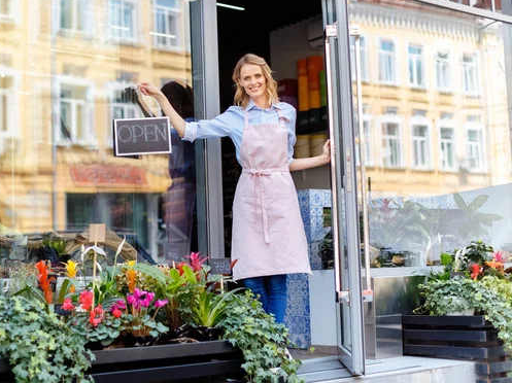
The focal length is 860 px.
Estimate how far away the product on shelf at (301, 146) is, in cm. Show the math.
Opposite edges: (302, 134), (302, 158)
Physical span ~ 21.2 cm
Span in pixels = 158 - 134 = 24 px
Distance from the camera = focal length * physical span / span in pixels = 860 * 21.2 / 24 = 759.7 cm
